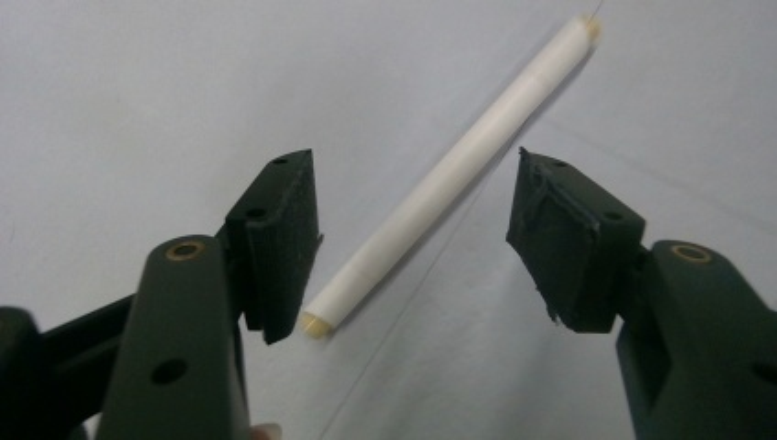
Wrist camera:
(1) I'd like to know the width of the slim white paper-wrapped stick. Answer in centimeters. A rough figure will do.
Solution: 1
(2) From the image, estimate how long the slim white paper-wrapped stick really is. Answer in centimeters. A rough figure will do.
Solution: 15
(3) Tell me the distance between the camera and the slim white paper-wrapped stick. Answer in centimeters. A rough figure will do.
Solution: 14
